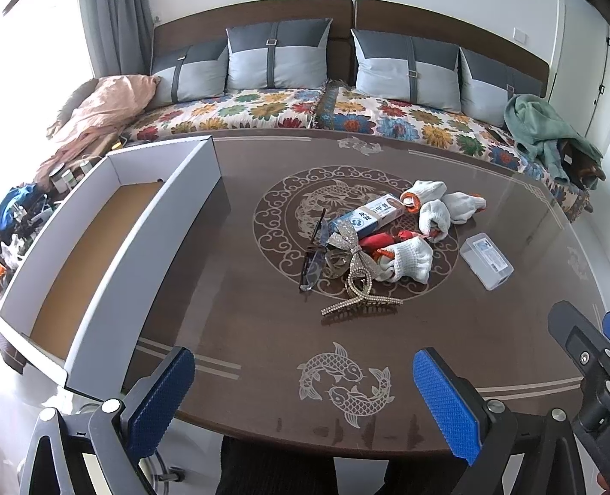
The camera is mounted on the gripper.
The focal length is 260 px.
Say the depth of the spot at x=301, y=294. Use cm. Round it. 35 cm
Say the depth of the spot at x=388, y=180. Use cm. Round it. 53 cm
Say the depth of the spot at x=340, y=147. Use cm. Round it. 62 cm
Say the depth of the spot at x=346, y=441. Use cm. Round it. 23 cm
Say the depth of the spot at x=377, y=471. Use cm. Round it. 59 cm
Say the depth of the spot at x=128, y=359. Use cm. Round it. 28 cm
